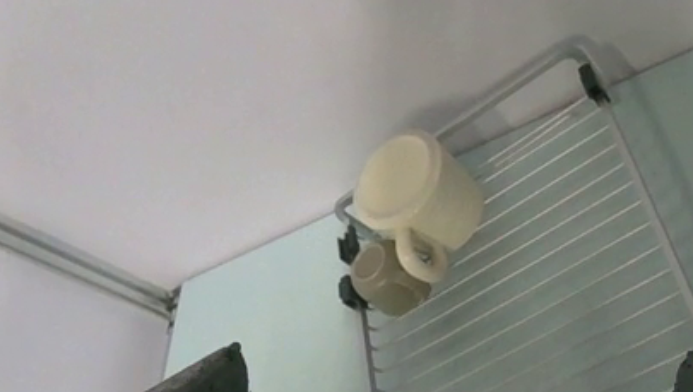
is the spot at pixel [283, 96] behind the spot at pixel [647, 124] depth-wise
Yes.
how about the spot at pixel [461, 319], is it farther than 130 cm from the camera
No.
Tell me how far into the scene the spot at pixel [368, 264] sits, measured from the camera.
70.3 cm.
